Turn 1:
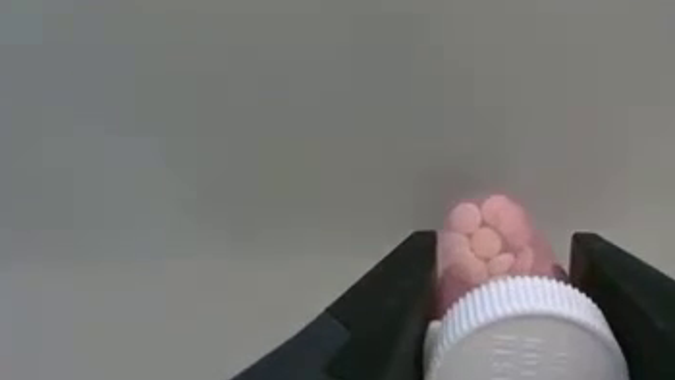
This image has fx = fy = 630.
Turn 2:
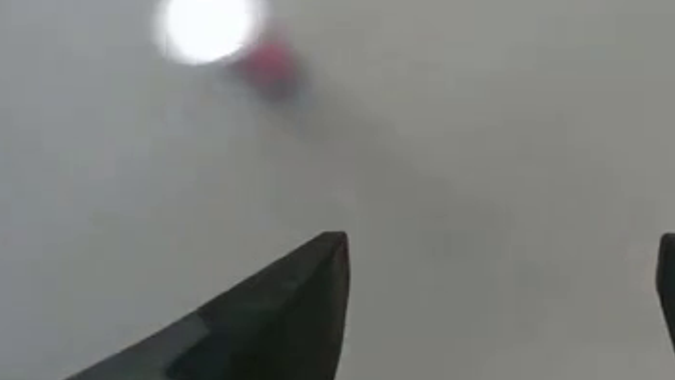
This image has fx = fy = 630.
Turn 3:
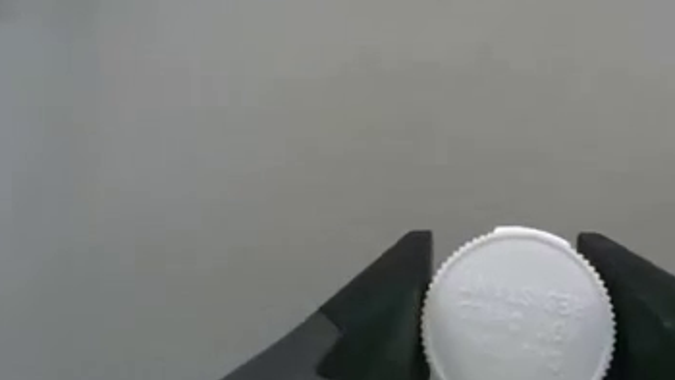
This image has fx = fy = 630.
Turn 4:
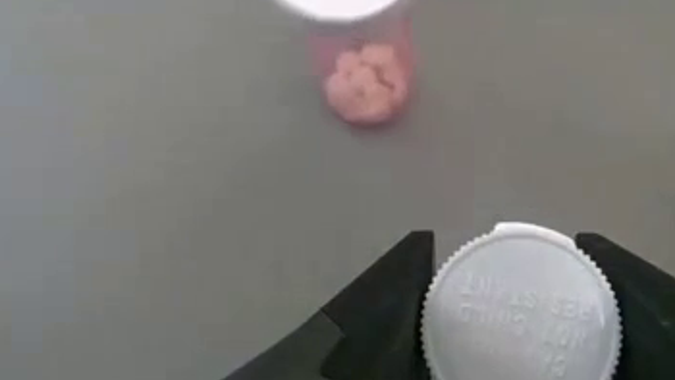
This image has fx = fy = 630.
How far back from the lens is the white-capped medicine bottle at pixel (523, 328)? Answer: approximately 7.9cm
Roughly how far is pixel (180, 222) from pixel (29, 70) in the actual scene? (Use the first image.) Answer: approximately 4.5cm
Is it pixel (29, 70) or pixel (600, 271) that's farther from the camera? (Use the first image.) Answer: pixel (29, 70)
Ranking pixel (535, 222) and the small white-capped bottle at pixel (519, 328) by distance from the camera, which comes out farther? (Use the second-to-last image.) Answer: pixel (535, 222)
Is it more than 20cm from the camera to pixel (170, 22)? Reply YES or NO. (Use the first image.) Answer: NO
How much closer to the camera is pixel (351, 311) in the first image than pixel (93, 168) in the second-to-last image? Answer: 10.8cm
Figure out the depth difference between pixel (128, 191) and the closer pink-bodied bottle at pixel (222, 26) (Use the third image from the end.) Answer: approximately 7.6cm
